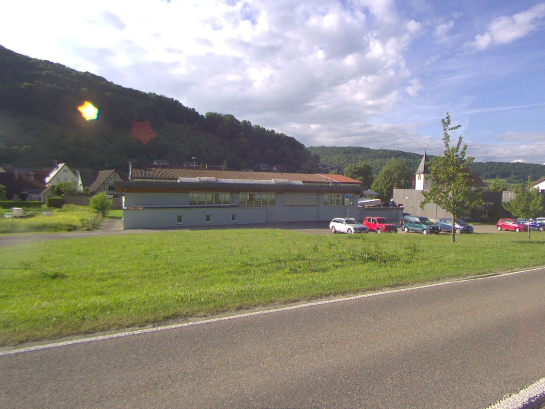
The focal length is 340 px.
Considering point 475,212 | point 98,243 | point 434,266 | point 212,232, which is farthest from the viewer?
point 475,212

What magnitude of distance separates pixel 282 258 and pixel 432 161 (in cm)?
1357

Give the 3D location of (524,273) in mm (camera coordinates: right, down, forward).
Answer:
(5731, 1499, 7293)

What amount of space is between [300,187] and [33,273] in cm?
3765

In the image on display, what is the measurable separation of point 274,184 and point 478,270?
1394 inches

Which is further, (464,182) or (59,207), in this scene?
(59,207)

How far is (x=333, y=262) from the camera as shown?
10.5m

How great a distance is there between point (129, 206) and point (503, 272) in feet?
112

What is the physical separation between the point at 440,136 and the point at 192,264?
627 inches

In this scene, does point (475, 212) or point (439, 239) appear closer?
point (439, 239)

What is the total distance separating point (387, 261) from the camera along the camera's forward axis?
34.0 ft

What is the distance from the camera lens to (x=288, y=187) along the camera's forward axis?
44553mm

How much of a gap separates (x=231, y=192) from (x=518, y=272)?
36095 mm

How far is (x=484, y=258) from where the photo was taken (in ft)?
32.2

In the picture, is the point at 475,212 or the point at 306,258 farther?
the point at 475,212

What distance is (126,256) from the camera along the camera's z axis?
505 inches

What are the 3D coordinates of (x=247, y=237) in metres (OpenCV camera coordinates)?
(-1.52, 1.94, 20.46)

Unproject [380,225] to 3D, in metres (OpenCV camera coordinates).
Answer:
(10.23, 1.88, 31.21)

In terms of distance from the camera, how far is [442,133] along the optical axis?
62.1 feet

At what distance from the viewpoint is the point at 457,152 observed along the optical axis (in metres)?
18.9

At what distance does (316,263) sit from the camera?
10.2 meters

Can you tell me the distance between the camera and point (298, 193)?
45066mm

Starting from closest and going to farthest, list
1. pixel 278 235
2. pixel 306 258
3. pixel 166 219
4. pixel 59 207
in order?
pixel 306 258, pixel 278 235, pixel 166 219, pixel 59 207
